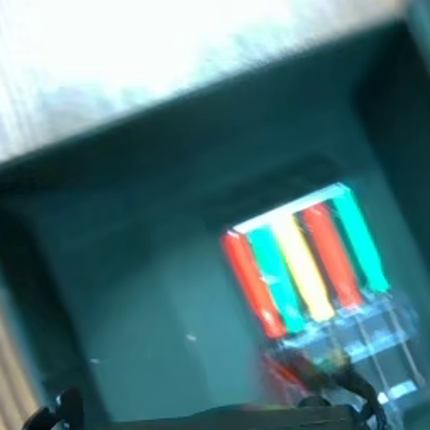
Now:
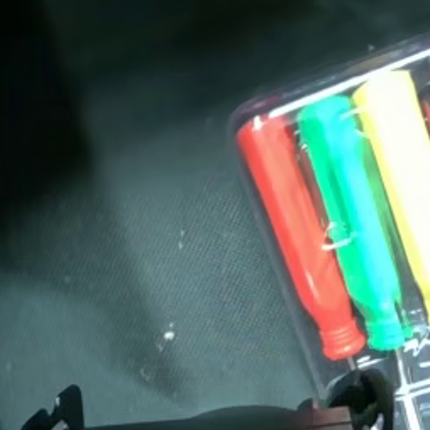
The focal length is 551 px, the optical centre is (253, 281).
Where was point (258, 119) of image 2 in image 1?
[230, 231]
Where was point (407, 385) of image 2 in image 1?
[306, 349]
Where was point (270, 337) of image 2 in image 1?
[240, 334]
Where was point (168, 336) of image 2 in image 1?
[192, 338]
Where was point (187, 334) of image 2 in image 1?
[201, 337]
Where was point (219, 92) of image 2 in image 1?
[210, 225]
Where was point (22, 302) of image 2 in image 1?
[117, 328]
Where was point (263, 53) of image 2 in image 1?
[228, 208]
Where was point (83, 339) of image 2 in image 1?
[148, 344]
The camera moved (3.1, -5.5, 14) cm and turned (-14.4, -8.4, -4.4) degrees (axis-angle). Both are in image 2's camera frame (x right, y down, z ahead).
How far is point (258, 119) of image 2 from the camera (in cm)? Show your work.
In image 1: (230, 231)
Lens distortion: small
With the camera's turn undone = (230, 231) rotated by (14.4, 8.4, 4.4) degrees = (322, 86)
Shift in x = 322 − 258 = 64 px
Pixels from centre = 322 − 253 = 69 px
Depth = (focal length × move right − pixels from centre × move ahead) / shift = (551 × 3.1 − 69 × 14) / 64 = (1708.1 − 966) / 64 = 742.1 / 64 = 11.6 cm
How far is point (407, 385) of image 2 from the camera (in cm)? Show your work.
In image 1: (306, 349)
Lens distortion: small
With the camera's turn undone = (306, 349) rotated by (14.4, 8.4, 4.4) degrees = (389, 217)
Shift in y = 217 − 385 = -168 px
Pixels from centre = 217 − 281 = -64 px
Depth = (focal length × move down − pixels from centre × move ahead) / shift = (551 × (-5.5) − (-64) × 14) / (-168) = (-3030.5 − (-896)) / (-168) = -2134.5 / (-168) = 12.7 cm
